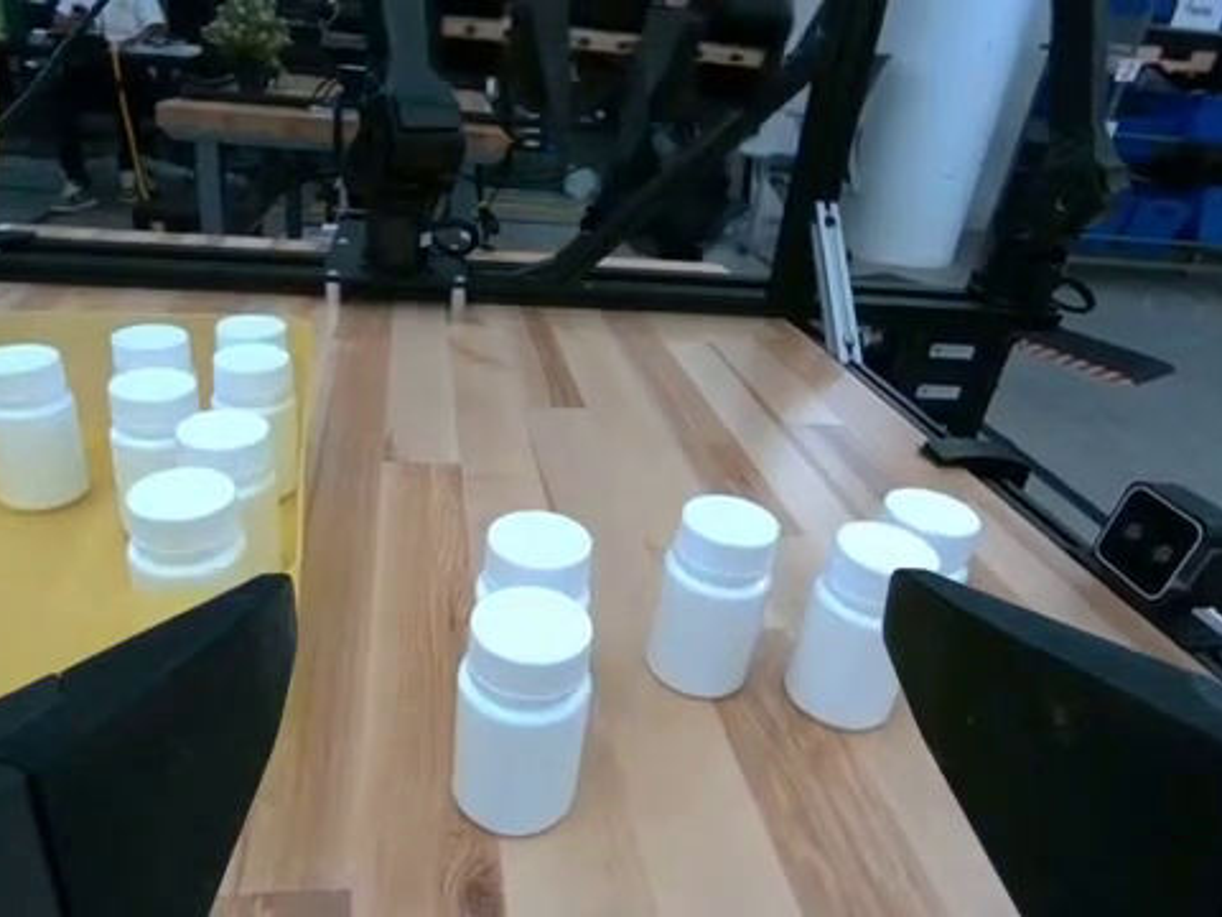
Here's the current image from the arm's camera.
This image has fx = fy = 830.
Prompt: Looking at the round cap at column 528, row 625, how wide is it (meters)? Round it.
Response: 0.03 meters, roughly.

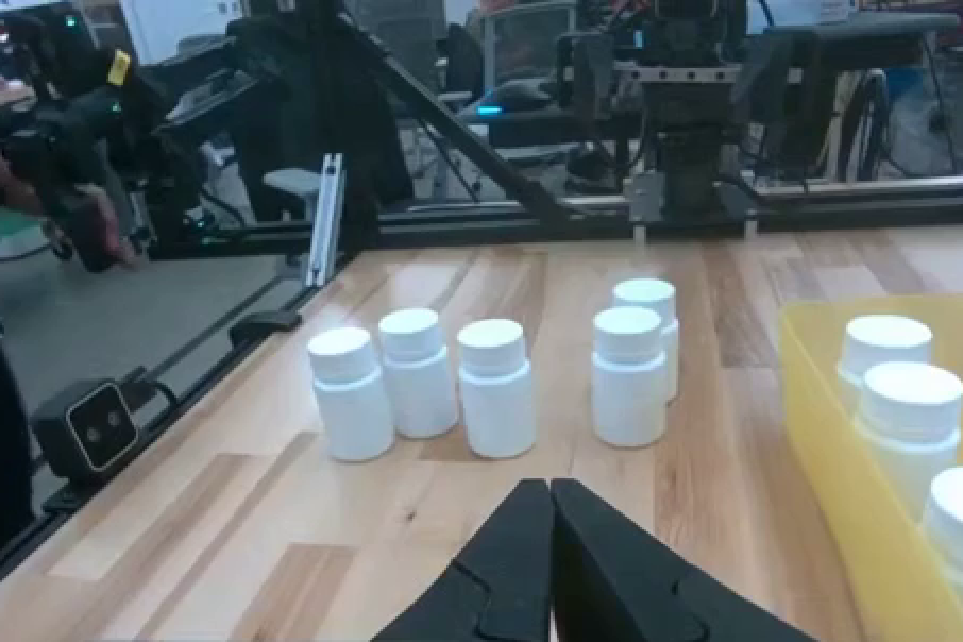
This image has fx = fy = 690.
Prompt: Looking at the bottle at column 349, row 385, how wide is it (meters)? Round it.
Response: 0.04 meters, roughly.

